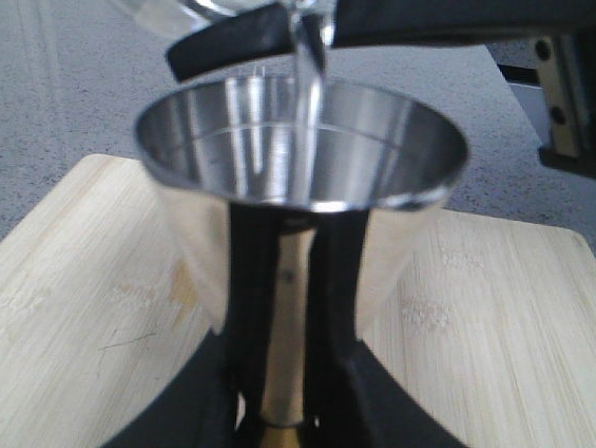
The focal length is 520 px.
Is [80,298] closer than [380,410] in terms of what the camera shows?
No

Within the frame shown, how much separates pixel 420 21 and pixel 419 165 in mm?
22

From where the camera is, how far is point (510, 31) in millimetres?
82

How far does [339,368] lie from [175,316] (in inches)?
5.15

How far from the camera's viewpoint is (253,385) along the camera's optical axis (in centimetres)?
8.3

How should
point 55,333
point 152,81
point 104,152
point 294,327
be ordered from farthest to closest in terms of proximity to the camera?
point 152,81 > point 104,152 > point 55,333 > point 294,327

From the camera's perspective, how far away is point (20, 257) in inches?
8.68

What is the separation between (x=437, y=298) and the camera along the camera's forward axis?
0.231 metres

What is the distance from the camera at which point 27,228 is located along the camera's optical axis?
236mm

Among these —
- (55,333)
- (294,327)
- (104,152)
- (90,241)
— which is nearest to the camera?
(294,327)

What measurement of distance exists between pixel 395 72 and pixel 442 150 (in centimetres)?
46.6

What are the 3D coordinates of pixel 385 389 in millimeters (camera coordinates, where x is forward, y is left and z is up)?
(86, -14, -27)

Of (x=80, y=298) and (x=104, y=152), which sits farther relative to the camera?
(x=104, y=152)

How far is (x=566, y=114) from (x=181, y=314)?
15.2 cm

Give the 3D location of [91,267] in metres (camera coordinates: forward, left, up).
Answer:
(0.221, 0.088, -0.019)

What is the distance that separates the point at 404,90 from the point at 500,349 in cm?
31.8

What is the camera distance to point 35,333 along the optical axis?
19.0 centimetres

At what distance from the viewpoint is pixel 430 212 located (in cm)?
6.4

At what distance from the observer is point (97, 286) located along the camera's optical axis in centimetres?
21.2

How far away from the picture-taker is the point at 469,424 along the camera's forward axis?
183 millimetres

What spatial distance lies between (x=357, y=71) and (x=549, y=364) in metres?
0.362

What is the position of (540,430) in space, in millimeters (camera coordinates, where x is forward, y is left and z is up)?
(185, -83, -70)

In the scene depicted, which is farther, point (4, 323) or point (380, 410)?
point (4, 323)
